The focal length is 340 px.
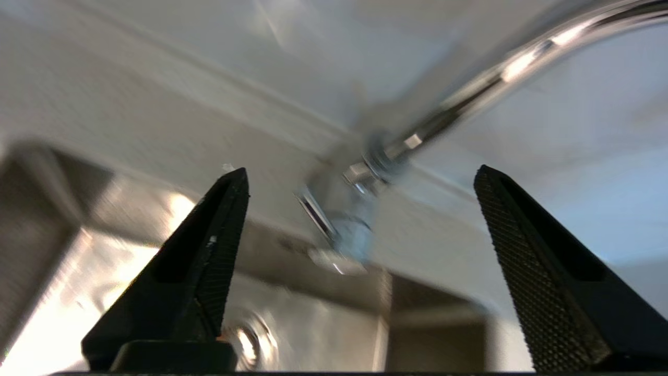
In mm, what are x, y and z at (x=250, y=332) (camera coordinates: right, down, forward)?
(-123, 204, 493)

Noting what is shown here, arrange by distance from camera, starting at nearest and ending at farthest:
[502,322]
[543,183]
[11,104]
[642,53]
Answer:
1. [642,53]
2. [11,104]
3. [543,183]
4. [502,322]

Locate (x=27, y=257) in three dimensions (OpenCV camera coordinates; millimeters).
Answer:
(-352, 74, 382)

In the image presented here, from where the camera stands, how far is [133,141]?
303 millimetres

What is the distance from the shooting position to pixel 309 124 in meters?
0.36

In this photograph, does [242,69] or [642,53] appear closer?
[642,53]

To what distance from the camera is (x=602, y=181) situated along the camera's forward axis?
12.81 inches

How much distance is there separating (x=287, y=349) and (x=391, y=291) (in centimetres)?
18.3

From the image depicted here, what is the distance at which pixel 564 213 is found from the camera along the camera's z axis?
398 millimetres

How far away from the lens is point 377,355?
22.00 inches

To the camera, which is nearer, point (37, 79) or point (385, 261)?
point (37, 79)

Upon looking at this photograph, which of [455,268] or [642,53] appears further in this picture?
[455,268]

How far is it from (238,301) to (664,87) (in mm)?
510

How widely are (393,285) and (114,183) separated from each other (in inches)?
13.39

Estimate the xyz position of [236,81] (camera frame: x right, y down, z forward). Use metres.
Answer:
(-0.091, -0.103, 0.313)

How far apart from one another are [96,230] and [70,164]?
0.598 ft

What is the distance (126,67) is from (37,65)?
0.211ft

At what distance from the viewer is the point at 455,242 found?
457 millimetres

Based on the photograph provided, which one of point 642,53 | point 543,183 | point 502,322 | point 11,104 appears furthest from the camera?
point 502,322

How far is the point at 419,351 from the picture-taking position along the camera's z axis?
47.3 cm

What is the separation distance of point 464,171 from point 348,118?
0.14 meters

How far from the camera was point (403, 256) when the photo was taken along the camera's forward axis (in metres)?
0.41

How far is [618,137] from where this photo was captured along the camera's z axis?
268 millimetres
